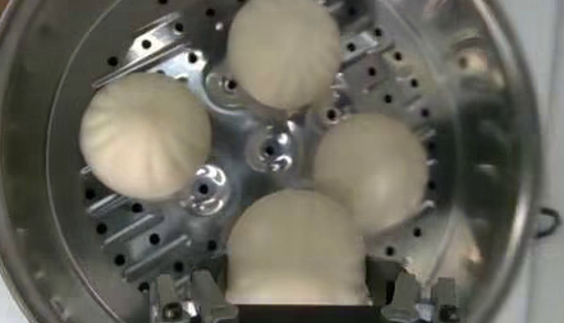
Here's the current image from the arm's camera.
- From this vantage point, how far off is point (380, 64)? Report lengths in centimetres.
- 30.4 centimetres
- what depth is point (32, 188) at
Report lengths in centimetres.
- 23.4 centimetres
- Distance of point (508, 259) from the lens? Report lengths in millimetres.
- 228 millimetres
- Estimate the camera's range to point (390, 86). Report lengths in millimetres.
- 304 millimetres
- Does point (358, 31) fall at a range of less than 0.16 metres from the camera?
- nope
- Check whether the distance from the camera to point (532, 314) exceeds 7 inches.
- yep
